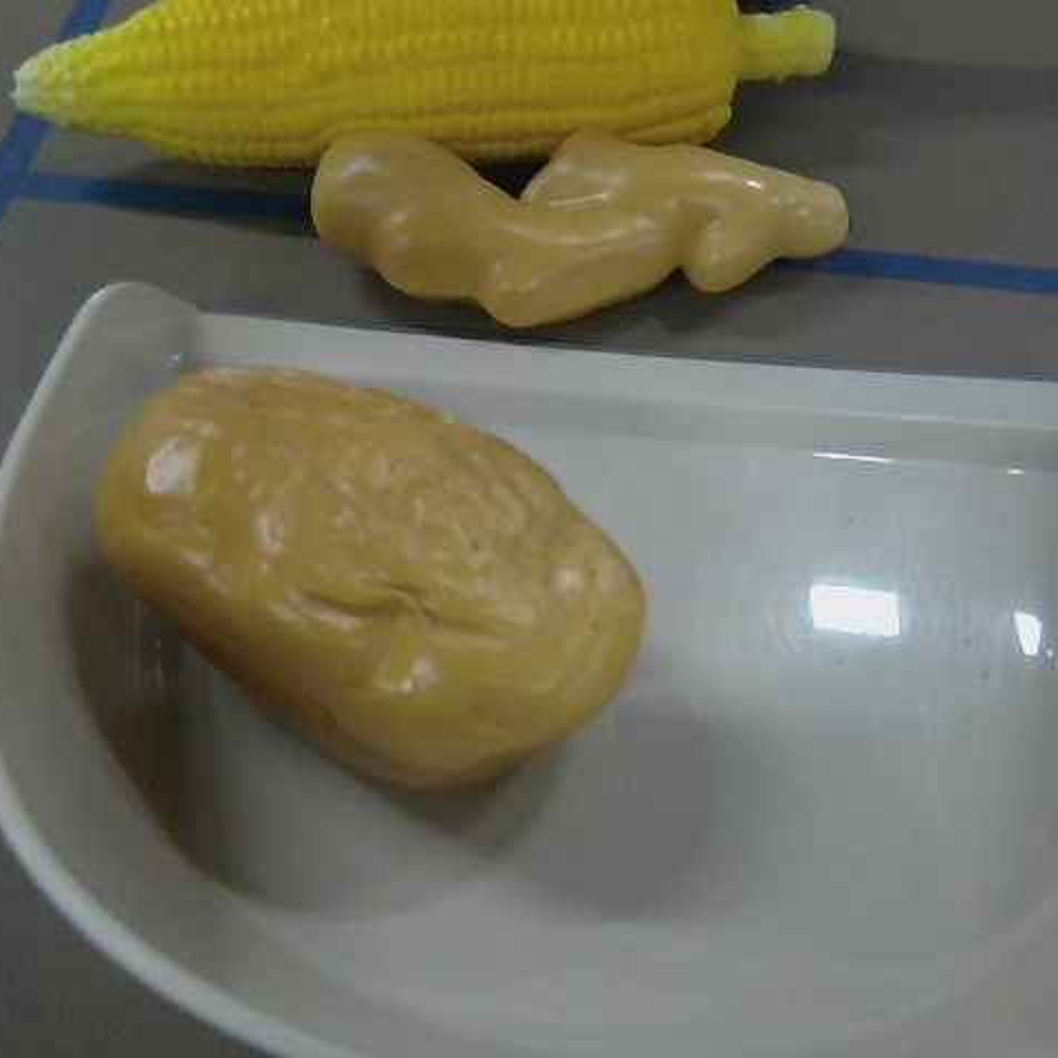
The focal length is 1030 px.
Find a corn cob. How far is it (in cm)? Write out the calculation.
Position in the image: (221, 82)
Edge pixels: (16, 83), (735, 83)
Span in the image = 735 - 16 = 719 px
Physical span ≈ 17.5 cm
Depth = focal length · physical span / span in the image = 1030 · 17.5 / 719 = 25.1 cm
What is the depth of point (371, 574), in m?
0.152
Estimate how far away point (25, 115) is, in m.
0.281
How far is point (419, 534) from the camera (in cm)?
15.4
